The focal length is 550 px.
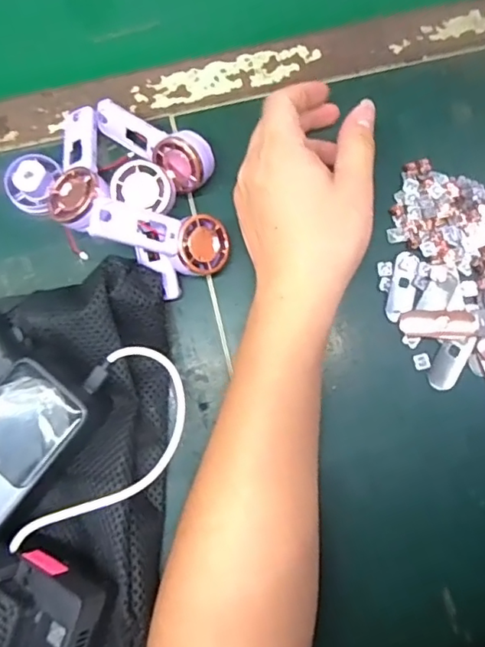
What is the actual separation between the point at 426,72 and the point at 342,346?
0.219 m

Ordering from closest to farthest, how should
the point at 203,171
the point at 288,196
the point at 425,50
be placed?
1. the point at 288,196
2. the point at 203,171
3. the point at 425,50

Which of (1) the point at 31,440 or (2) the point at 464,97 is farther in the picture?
(2) the point at 464,97

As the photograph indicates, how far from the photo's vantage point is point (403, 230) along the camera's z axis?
0.387 m

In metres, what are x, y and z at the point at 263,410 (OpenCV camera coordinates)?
(0.012, 0.046, 0.310)

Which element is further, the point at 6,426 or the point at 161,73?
the point at 161,73

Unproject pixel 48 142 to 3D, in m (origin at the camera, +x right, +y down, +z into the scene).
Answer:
(-0.143, -0.135, 0.399)

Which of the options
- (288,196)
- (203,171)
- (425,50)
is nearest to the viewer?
(288,196)

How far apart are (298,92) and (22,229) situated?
8.77 inches

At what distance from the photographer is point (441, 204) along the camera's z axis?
385 mm

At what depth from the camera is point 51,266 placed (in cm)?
38.9

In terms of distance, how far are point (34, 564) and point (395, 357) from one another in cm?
25.5

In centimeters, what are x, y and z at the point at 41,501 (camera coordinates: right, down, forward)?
(-12.5, 10.9, 35.9)

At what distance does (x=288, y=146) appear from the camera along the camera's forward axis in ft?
1.051

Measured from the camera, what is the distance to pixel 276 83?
0.402 metres

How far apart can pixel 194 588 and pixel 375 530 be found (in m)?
0.138

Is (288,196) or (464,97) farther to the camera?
(464,97)

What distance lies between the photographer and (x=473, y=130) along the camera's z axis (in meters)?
0.395

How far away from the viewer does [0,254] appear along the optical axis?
1.296 ft

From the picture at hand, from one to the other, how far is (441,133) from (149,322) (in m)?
0.253

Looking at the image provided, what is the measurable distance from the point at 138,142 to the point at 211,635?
0.303m

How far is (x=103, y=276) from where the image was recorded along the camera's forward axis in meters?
0.341

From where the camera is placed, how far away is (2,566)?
329 millimetres
